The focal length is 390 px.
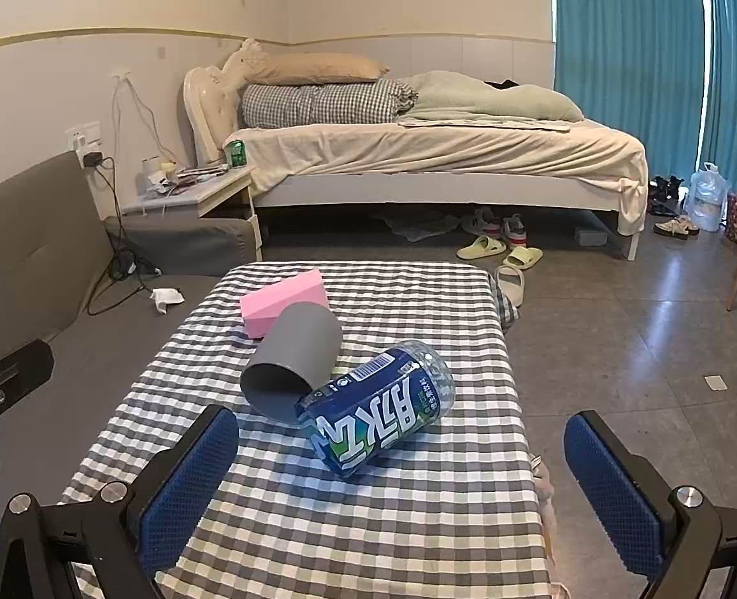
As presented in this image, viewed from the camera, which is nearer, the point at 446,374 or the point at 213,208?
the point at 446,374

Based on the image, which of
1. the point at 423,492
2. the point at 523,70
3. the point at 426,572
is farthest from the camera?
the point at 523,70

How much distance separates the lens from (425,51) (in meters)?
2.573

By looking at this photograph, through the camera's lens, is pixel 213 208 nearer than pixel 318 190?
Yes

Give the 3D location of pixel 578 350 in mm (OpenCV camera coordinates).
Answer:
(672, 168, 1131)

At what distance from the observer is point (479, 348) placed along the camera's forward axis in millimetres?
398

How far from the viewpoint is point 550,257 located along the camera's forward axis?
1695 mm

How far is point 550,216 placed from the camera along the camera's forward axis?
209.2 centimetres

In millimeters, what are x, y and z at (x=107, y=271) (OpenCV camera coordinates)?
(-833, -87, 1049)

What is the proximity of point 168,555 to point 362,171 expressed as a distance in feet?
5.543

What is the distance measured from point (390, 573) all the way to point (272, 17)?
317.3cm

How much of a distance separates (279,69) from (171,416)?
192.1 centimetres

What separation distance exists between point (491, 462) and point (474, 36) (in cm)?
314.4

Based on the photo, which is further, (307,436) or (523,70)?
(523,70)

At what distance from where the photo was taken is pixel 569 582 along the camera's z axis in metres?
0.536

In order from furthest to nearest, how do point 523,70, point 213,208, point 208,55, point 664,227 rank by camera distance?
point 523,70, point 664,227, point 208,55, point 213,208

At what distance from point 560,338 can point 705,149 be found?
10.042 feet

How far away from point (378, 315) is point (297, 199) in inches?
55.21

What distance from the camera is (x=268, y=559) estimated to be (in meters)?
0.217

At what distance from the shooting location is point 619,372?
1014mm

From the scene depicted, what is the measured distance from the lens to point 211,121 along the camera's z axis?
1.644 metres

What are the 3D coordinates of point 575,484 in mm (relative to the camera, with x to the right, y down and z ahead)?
(462, 426, 731)

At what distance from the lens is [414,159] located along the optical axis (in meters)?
1.595
